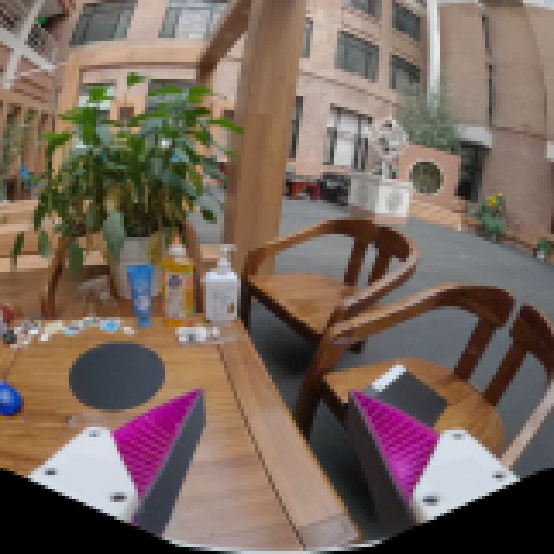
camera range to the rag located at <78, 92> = Rag not visible
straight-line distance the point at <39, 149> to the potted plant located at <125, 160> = 6.1 meters
